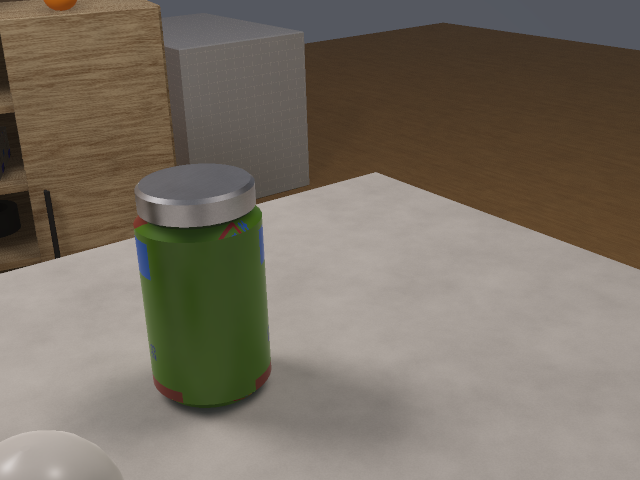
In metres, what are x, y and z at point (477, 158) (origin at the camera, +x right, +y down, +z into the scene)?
(0.609, -0.315, 3.139)

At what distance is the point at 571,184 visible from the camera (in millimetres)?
2833

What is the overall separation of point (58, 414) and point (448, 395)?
205 millimetres

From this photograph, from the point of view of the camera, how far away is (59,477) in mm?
283

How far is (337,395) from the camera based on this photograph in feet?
1.421

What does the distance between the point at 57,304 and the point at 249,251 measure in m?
0.202

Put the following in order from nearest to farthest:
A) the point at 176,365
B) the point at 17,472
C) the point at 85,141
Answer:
the point at 17,472 → the point at 176,365 → the point at 85,141

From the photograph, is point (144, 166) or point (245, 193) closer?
point (245, 193)

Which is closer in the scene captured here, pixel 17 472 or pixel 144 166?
pixel 17 472

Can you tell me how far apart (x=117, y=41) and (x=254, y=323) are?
47.63 inches

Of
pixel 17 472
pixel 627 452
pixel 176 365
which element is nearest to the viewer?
pixel 17 472

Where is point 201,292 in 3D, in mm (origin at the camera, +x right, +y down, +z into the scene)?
(-57, 25, 393)

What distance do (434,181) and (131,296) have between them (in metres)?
2.430

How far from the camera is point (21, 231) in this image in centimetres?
172.2

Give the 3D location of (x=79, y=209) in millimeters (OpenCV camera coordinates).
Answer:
(-469, -59, 1582)

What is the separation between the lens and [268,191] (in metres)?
2.803

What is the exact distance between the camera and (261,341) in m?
0.425

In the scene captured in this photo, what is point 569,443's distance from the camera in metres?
0.390

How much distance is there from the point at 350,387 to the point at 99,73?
3.984 feet

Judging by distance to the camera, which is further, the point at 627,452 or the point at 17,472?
the point at 627,452

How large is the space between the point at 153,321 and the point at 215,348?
35mm

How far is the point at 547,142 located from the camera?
3.308m

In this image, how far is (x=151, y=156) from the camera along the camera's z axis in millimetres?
1605
